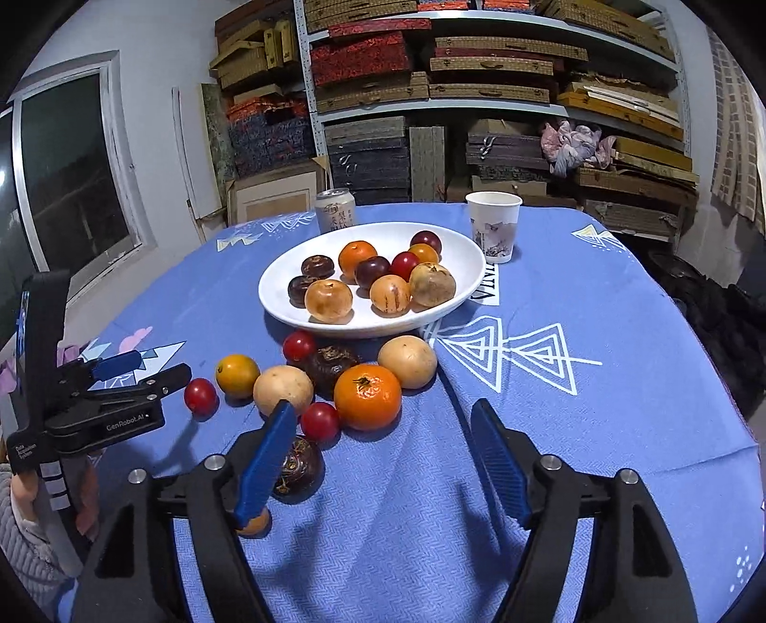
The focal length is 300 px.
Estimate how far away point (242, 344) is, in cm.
28.3
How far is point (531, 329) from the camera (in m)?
0.249
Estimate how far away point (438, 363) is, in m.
0.233
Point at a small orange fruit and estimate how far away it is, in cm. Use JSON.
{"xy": [368, 392], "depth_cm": 17.6}
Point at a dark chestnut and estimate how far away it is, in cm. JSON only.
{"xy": [371, 269], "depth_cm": 29.6}
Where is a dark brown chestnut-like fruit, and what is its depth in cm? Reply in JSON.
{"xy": [293, 291], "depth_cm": 30.2}
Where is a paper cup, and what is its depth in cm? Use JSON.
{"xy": [493, 211], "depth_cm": 31.3}
